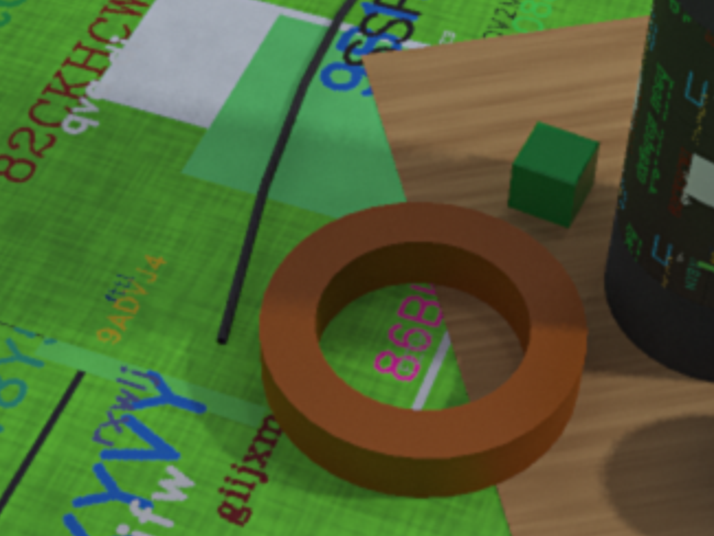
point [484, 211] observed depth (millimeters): 687
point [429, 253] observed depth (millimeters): 649
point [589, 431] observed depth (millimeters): 620
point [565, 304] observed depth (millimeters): 626
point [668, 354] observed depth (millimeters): 633
